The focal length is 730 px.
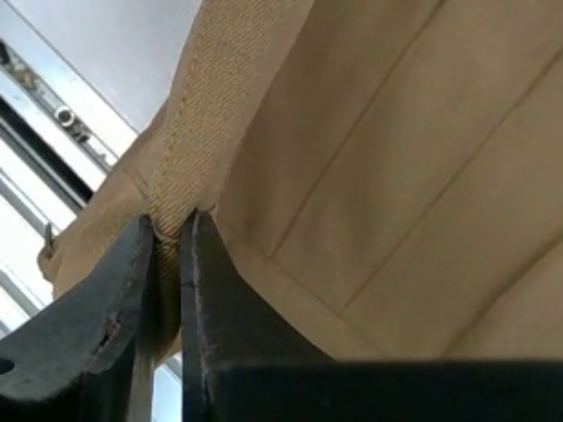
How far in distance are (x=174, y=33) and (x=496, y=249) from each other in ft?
0.51

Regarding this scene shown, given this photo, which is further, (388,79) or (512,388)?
(388,79)

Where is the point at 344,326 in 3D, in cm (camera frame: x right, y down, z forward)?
(2.5, 4.6, 30.2)

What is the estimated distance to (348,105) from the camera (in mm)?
296

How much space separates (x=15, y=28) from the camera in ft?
0.98

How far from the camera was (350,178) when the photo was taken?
29.9 cm

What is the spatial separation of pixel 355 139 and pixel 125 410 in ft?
0.77

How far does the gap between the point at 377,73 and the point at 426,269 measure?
0.263 ft

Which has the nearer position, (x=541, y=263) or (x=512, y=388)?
(x=512, y=388)

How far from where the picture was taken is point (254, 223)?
300 millimetres

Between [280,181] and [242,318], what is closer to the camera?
[242,318]

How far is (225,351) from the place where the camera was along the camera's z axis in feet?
0.27

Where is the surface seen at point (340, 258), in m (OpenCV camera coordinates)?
(0.023, 0.019, 0.300)

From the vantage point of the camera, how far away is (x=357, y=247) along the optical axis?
0.30 meters

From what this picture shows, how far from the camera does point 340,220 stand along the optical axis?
0.30 metres

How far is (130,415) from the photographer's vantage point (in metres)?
0.08

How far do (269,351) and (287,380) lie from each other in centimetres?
4.7

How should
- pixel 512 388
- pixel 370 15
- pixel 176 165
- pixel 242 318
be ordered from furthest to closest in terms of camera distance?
pixel 370 15 → pixel 176 165 → pixel 242 318 → pixel 512 388

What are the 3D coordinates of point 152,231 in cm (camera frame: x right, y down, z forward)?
(-2.3, 0.4, 13.0)

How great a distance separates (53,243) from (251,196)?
3.36 inches

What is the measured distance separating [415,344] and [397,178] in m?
0.07

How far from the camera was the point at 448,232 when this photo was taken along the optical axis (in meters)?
0.30

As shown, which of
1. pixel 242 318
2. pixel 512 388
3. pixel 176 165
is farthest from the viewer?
pixel 176 165
